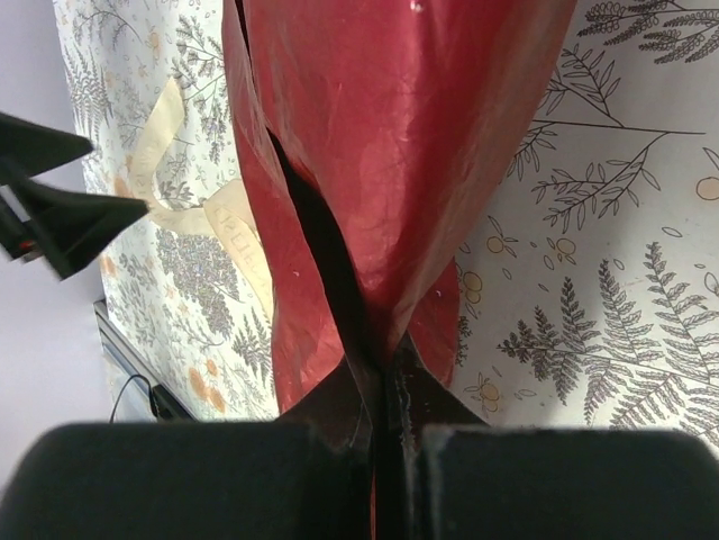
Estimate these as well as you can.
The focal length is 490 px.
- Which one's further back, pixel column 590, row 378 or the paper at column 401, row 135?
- Pixel column 590, row 378 is further away.
